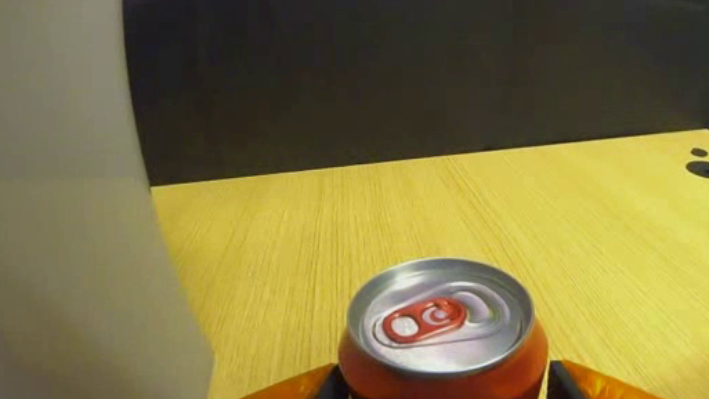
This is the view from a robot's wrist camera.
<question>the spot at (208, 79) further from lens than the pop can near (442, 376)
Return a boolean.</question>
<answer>true</answer>
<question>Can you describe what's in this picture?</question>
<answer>A red can with a silver top and a red pull tab is held between orange gripper fingers above a light wood-grain surface, with a large pale object on the left and a dark panel behind.</answer>
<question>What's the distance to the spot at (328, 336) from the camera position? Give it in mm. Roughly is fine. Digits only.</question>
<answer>272</answer>
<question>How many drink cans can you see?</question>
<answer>There is one drink can.</answer>
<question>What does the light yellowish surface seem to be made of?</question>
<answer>Wood or wood-look laminate</answer>
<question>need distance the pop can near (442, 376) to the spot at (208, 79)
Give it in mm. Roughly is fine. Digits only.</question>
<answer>420</answer>
